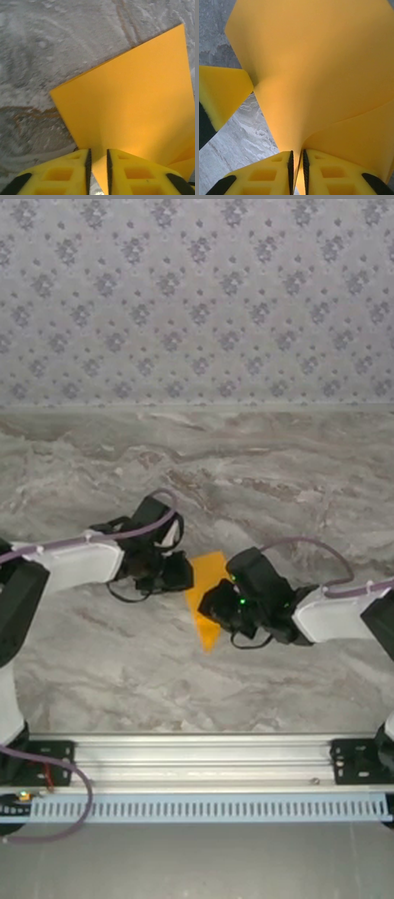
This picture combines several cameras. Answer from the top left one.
dist the paper near x=135, y=93 to the surface at x=109, y=96: 1.9 centimeters
farther object (the paper near x=135, y=93 | the surface at x=56, y=91): the paper near x=135, y=93
depth to the surface at x=149, y=101: 10.5 centimeters
3D distance between the surface at x=149, y=101 and the surface at x=45, y=119: 6.6 centimeters
distance between the surface at x=56, y=91 and the surface at x=135, y=168: 5.1 centimeters
